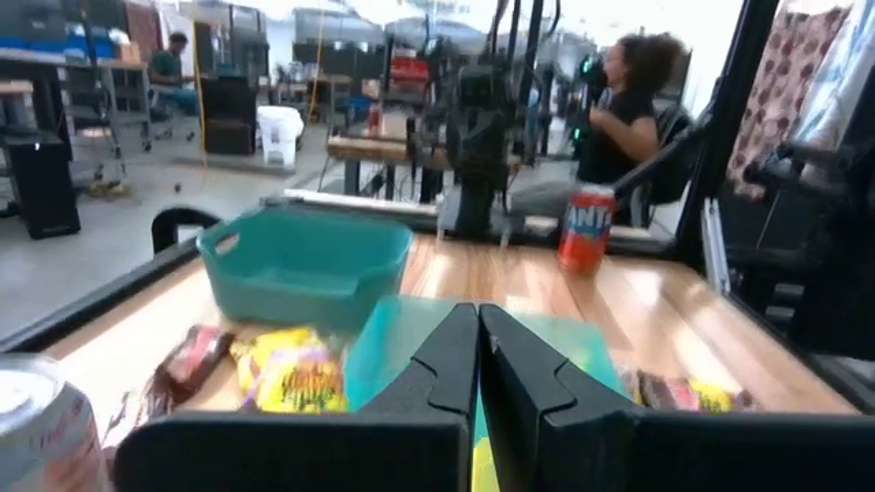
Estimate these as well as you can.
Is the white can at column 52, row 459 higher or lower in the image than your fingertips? The white can at column 52, row 459 is lower in the image.
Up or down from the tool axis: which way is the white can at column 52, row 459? Go down.
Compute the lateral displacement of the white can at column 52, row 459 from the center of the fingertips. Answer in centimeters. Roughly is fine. Close to 16 cm to the left.
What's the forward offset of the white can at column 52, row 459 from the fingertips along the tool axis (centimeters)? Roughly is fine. The white can at column 52, row 459 is 4 cm ahead.
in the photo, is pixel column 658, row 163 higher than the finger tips Yes.
